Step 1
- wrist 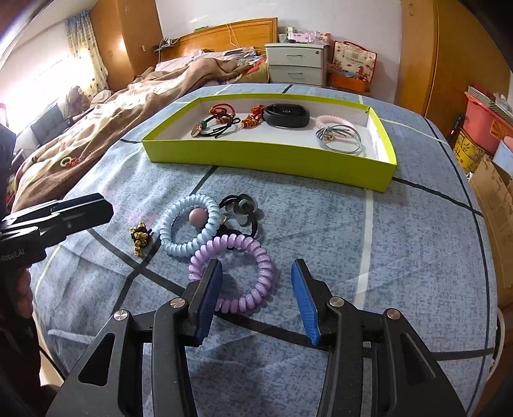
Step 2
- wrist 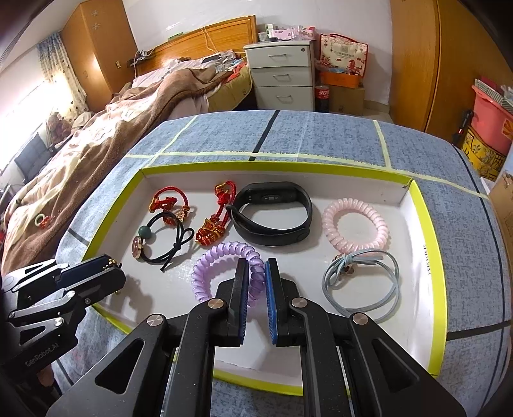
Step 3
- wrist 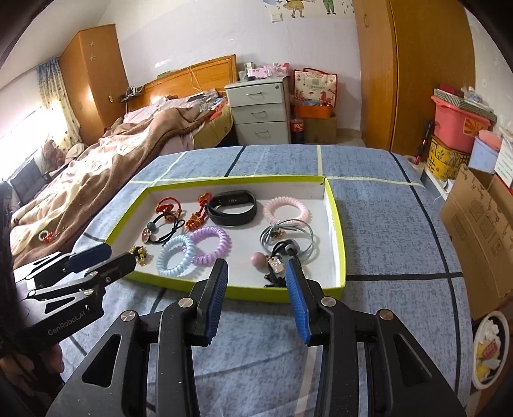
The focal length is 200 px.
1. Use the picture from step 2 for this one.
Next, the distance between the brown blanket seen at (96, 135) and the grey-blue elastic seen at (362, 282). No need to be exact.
1226 millimeters
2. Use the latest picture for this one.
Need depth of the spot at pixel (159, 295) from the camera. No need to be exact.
178 millimeters
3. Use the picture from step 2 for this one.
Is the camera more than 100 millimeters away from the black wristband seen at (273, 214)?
yes
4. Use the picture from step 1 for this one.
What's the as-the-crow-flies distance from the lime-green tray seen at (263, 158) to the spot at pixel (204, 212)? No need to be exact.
70 millimeters
